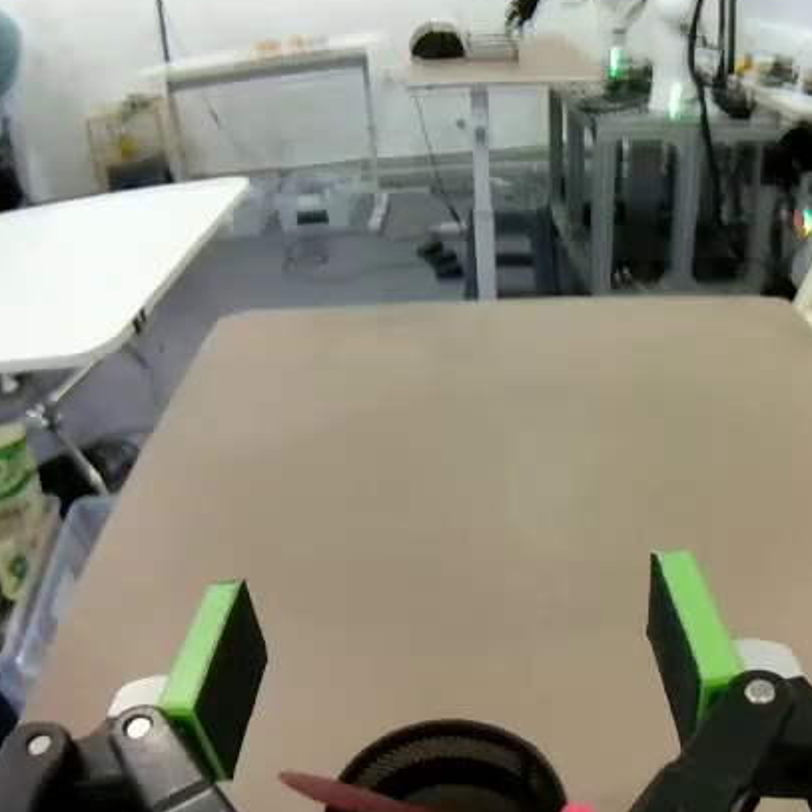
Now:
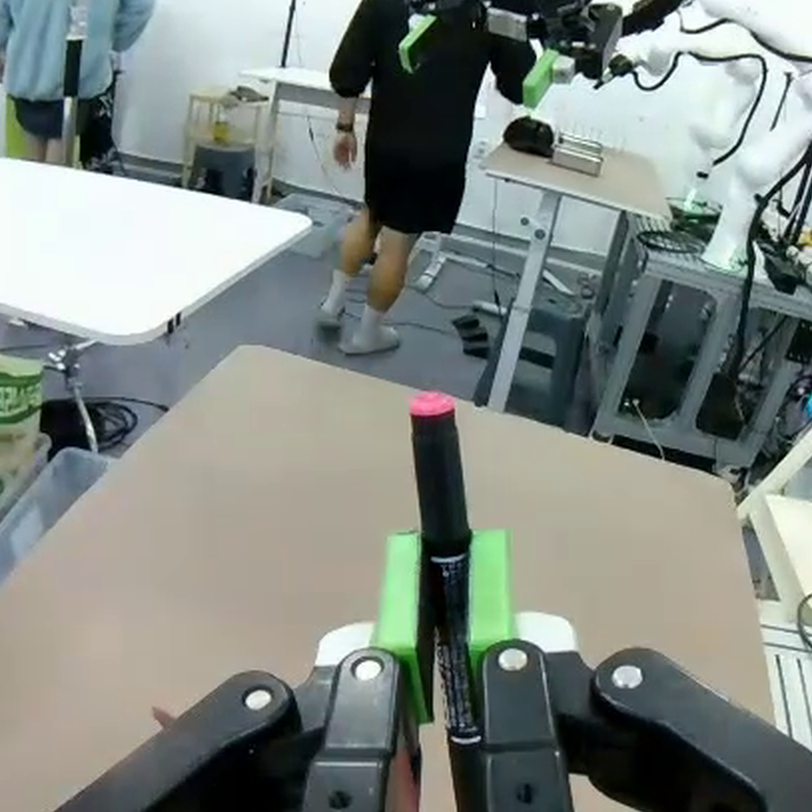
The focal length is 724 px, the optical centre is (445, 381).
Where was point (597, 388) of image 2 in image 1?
[582, 270]
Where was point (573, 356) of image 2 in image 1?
[549, 246]
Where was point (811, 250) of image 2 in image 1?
[751, 73]
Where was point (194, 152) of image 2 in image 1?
[106, 175]
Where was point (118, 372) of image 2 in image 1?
[105, 409]
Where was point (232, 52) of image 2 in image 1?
[113, 67]
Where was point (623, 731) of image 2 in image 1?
on the gripper
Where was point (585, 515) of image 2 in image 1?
[659, 374]
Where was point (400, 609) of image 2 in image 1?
moved
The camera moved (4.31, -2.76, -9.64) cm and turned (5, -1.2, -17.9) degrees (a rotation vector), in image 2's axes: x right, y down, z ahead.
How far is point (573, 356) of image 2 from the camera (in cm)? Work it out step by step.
In image 1: (549, 246)
Lens distortion: small
Without the rotation = (549, 246) rotated by (-5, 1.2, 17.9) degrees = (590, 349)
Shift in x = 590 − 573 = 17 px
Pixels from centre = 590 − 445 = 145 px
Depth = (focal length × move right − pixels from centre × move ahead) ÷ shift = (724 × 4.31 − 145 × (-9.64)) ÷ 17 = (3120.44 − (-1397.8)) ÷ 17 = 4518.24 ÷ 17 = 265.8 cm
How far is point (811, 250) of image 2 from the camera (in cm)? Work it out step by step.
In image 1: (751, 73)
Lens distortion: too large to triangulate
Estimated depth ≈ 240.2 cm
